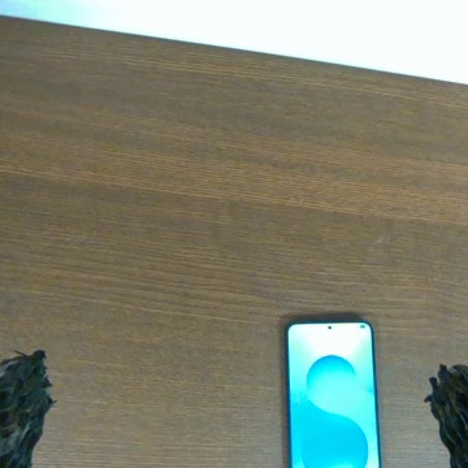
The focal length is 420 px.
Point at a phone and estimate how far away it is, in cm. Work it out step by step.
Position in the image: (330, 349)
Opposite edges: (288, 396), (376, 393)
Span in pixels = sqrt((376 - 288)^2 + (396 - 393)^2) = 88 px
Actual span ≈ 7.5 cm
Depth = focal length * actual span / span in pixels = 420 * 7.5 / 88 = 35.8 cm
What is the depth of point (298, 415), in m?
0.346
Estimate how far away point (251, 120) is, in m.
0.398
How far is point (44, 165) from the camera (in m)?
0.370
